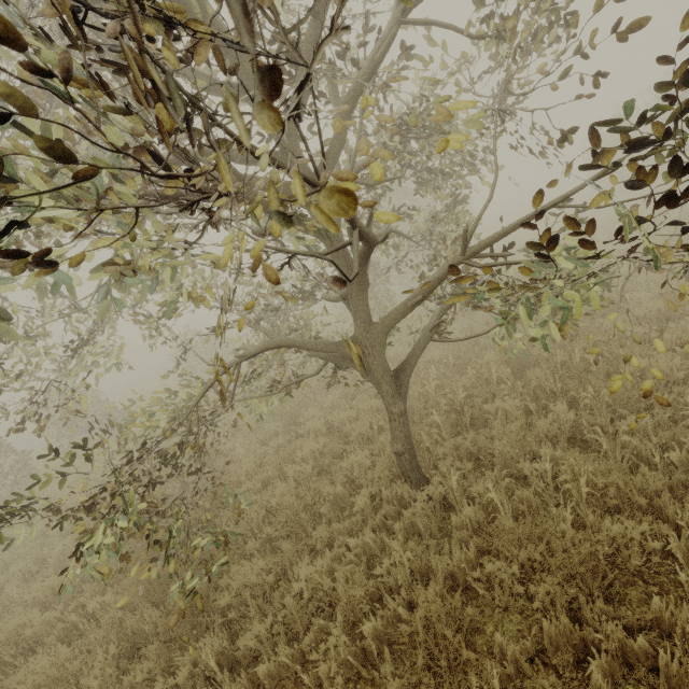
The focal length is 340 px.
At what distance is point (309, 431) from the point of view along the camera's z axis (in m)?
7.65

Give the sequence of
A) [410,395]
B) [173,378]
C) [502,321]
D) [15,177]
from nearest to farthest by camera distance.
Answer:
[15,177] → [502,321] → [410,395] → [173,378]

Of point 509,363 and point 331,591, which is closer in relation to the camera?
point 331,591

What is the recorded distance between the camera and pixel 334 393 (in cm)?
827

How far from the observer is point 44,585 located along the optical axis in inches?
214

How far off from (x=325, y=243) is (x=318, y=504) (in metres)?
3.68

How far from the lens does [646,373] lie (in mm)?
4867

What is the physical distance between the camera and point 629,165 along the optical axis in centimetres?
169

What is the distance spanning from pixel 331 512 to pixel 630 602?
3430 millimetres

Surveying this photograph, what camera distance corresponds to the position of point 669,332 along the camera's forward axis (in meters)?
5.83

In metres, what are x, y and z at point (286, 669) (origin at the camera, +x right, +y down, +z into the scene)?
(-0.57, 3.22, 3.41)

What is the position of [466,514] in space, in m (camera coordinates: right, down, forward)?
(1.42, 1.97, 4.01)

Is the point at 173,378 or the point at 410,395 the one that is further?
the point at 173,378

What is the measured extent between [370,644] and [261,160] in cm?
396

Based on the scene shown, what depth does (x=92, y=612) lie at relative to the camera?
5.00 m

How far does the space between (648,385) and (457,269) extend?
53.3 inches

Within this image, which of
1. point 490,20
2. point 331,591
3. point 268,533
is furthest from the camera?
point 268,533

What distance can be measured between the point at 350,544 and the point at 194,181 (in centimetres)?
446

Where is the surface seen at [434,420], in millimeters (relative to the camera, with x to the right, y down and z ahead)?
(1554, 1312, 5957)

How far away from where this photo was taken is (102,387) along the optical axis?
99.6ft

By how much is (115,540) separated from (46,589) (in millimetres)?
4367

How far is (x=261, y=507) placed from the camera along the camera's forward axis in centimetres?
573

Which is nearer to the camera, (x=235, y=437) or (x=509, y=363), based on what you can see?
(x=509, y=363)
